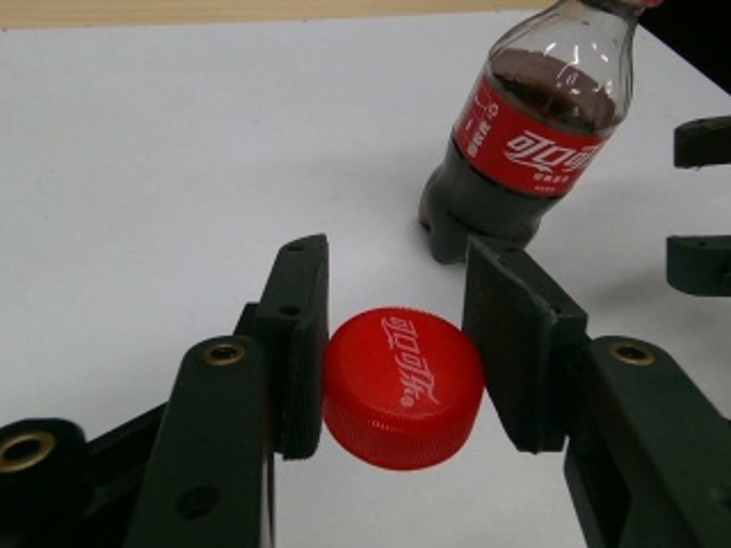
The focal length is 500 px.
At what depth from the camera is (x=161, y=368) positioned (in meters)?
0.200

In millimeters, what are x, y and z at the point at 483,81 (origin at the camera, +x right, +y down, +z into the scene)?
(49, -81, 207)

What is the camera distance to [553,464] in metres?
0.217

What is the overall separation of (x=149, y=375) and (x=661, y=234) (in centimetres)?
32.4

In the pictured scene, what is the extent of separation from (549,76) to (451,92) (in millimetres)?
192

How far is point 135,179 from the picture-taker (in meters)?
0.254

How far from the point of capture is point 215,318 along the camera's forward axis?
219 mm

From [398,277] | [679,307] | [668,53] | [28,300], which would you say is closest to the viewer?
[28,300]

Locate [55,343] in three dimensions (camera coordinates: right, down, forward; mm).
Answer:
(-123, 28, 196)

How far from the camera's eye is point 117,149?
263 millimetres

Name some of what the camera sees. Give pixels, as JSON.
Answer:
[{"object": "red bottle cap", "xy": [400, 387]}]

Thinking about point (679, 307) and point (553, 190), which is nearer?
point (553, 190)

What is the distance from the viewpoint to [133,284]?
0.219m

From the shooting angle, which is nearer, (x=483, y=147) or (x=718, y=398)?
(x=483, y=147)

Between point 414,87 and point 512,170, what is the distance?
184 mm

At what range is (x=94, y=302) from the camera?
21.0 centimetres

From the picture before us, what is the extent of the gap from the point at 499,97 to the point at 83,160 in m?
0.206

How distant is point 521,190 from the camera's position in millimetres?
216
